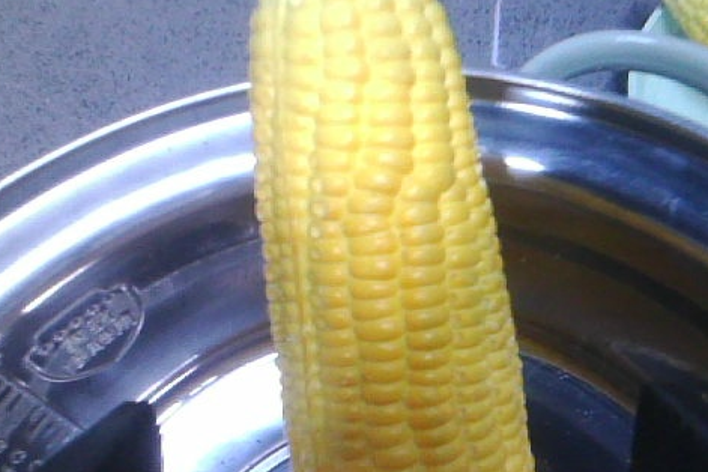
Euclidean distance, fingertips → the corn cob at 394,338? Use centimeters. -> 1.8 cm in a straight line.
